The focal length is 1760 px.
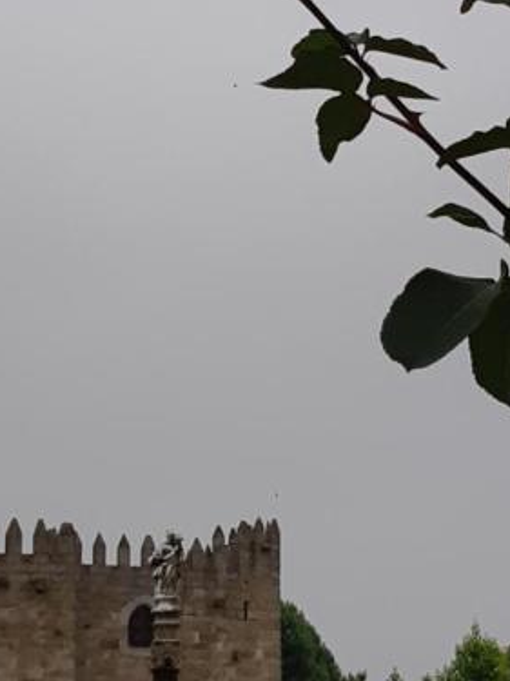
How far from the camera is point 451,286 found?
1.21 metres

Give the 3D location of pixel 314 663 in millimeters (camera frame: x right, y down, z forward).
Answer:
(1901, 10360, 56973)

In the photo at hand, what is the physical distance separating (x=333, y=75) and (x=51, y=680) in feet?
99.5

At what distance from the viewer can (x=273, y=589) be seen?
32343 mm

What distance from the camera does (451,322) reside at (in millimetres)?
1184

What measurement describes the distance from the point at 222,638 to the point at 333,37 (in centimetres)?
3084

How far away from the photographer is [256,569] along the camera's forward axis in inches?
1271

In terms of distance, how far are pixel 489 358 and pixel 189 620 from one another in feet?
101

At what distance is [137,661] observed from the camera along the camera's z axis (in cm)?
3173

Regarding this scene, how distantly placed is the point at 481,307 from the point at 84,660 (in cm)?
3088

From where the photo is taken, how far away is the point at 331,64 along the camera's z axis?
1307 millimetres

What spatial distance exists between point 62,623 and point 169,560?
8.87 meters

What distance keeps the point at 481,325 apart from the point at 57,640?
30.4 metres

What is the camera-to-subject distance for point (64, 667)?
30903 millimetres

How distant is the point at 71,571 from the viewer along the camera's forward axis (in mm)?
31556

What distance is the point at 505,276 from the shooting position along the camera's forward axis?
1236 mm

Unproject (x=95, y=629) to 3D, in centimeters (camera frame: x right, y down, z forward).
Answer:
(-287, 517, 3158)

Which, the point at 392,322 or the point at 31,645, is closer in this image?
the point at 392,322

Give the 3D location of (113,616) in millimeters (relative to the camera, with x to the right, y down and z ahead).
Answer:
(-2552, 4961, 31690)

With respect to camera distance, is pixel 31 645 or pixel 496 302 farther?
pixel 31 645
